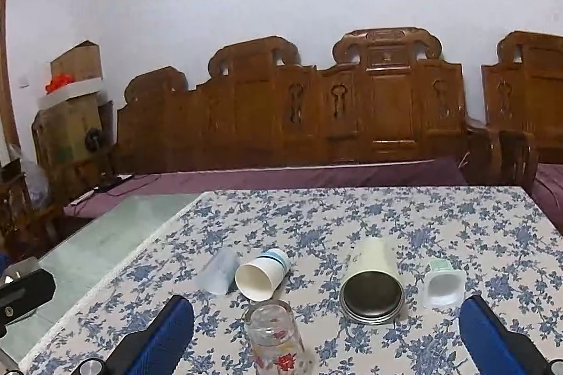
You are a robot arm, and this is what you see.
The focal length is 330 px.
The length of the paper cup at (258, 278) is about 9.8 cm.
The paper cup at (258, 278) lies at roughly 51.7 cm from the camera.
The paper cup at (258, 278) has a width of 5.9 cm.
